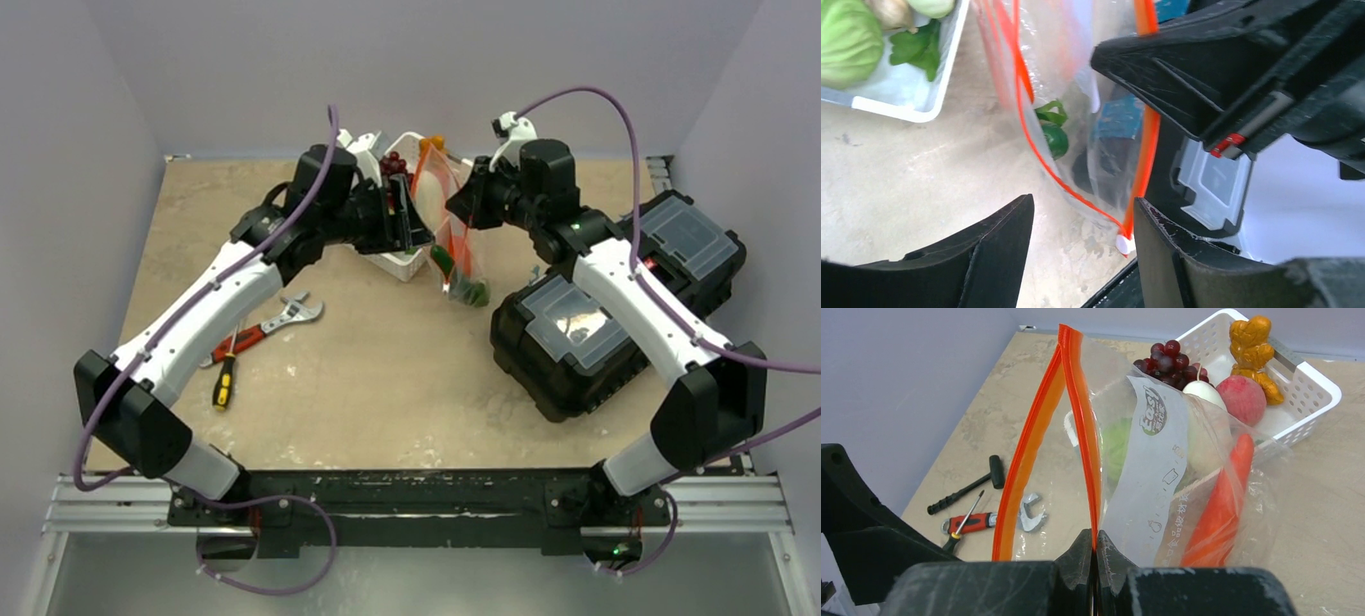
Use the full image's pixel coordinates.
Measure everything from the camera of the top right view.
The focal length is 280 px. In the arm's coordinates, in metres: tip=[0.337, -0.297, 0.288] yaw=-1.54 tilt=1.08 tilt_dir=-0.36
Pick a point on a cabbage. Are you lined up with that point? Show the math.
Cabbage: pixel (847, 38)
Going straight down, the gripper lands at: (971, 190)
Gap right in the image ≈ -0.127 m
Gap up in the image ≈ 0.133 m
Image right, in the arm's axes = (cos(yaw), sin(yaw)) = (cos(-1.54), sin(-1.54)) = (0.031, -1.000)
Image up, in the arm's axes = (-sin(yaw), cos(yaw)) = (1.000, 0.031)
Move = gap right × image right + gap up × image up = -0.127 × (0.031, -1.000) + 0.133 × (1.000, 0.031) = (0.129, 0.131) m
Target = tip + move = (0.337, -0.297) + (0.129, 0.131) = (0.466, -0.166) m
Length of the move = √(0.129² + 0.131²) = 0.184 m
Lined up (within 0.02 m)? 0.184 ≥ 0.02, so no
